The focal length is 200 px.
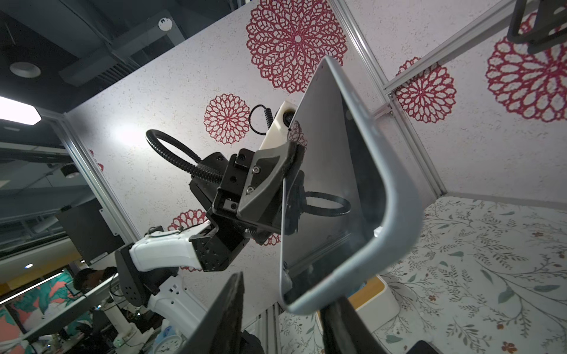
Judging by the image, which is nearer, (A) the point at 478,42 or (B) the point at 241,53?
(A) the point at 478,42

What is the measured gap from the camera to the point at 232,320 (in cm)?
7.4

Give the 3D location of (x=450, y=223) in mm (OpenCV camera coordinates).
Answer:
(498, 139, 581)

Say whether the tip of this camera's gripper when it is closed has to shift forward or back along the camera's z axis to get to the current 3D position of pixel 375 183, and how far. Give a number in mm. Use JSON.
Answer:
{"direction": "back", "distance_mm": 42}

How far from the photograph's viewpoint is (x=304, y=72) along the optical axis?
74.3cm

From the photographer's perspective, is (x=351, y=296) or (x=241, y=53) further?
(x=241, y=53)

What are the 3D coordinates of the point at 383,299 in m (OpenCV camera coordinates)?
(0.225, 0.259, 0.435)

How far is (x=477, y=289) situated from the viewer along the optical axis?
1.285 ft

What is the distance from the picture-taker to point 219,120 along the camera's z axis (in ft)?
2.348

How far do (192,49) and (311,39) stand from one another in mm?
432

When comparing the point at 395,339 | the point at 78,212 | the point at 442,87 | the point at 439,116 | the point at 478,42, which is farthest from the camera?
the point at 78,212

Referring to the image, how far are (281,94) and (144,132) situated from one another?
0.504 meters

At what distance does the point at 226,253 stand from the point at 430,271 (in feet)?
1.653

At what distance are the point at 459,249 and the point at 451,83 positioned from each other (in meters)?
0.417

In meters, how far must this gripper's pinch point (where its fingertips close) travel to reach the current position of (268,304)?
0.770

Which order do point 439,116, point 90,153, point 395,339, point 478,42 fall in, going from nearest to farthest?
1. point 395,339
2. point 478,42
3. point 439,116
4. point 90,153

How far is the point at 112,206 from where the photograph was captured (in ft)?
2.181

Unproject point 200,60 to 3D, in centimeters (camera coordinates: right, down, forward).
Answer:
(-28.8, -37.4, 70.5)

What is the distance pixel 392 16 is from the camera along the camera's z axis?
1.965 ft

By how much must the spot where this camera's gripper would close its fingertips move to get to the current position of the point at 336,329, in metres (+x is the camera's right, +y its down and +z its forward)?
(0.018, -0.001, -0.028)

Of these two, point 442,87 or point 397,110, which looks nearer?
point 442,87

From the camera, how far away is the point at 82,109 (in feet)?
2.212

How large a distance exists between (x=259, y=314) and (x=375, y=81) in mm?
931

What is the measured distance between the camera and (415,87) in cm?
65.6

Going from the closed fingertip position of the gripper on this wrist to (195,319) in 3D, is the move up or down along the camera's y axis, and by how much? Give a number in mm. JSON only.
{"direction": "down", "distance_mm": 222}

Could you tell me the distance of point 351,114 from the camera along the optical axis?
7.7 cm

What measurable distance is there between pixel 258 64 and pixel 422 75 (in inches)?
21.34
